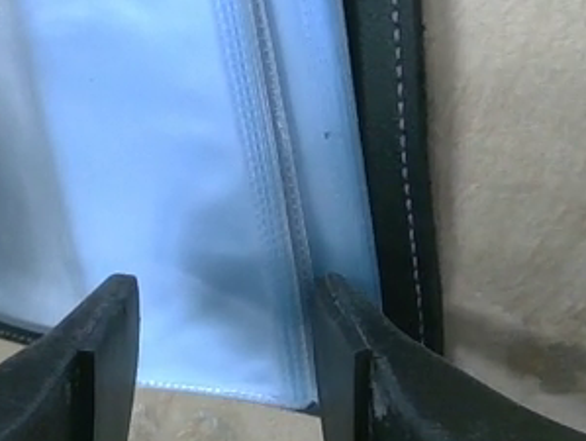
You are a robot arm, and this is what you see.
So how far away from us is the spot at (49, 100) in this picture?
6.4 inches

How long would a straight line from the spot at (195, 0) to the spot at (318, 281) be?
2.2 inches

how far is the spot at (275, 163) from the spot at (49, 100) in real life
2.2 inches

